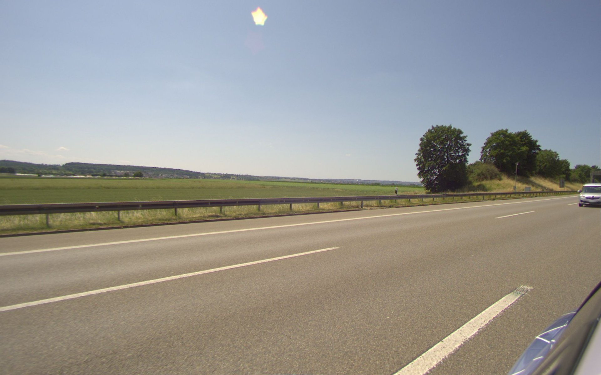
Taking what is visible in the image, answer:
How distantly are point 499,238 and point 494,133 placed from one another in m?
74.2

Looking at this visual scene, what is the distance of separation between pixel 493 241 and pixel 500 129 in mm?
73525

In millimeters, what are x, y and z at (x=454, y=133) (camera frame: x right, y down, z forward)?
(30808, -9399, 60751)

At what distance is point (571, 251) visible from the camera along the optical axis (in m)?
7.12

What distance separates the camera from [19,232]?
8.80m

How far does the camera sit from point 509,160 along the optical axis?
64.6 metres

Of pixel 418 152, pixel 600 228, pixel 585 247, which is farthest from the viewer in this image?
pixel 418 152

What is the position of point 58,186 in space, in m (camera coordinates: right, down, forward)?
(-41.58, 0.44, 54.27)

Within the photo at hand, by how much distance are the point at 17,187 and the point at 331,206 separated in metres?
57.0

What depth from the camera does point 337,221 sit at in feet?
41.0

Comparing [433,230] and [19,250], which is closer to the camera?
[19,250]

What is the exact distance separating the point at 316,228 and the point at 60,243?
23.4ft

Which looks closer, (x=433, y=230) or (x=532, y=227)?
(x=433, y=230)

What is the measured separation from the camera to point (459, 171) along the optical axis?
186 feet

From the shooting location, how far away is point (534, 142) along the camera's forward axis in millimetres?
72955

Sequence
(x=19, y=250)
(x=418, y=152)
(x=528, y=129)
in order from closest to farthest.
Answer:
(x=19, y=250)
(x=418, y=152)
(x=528, y=129)

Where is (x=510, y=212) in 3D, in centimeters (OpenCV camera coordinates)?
(1214, 154, 1766)

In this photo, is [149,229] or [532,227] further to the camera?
[532,227]

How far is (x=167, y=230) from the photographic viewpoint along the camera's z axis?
32.6 feet

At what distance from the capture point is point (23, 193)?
41539 mm

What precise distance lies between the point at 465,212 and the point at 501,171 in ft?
183

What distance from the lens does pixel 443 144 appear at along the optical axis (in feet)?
187

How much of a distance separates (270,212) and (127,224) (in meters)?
6.10
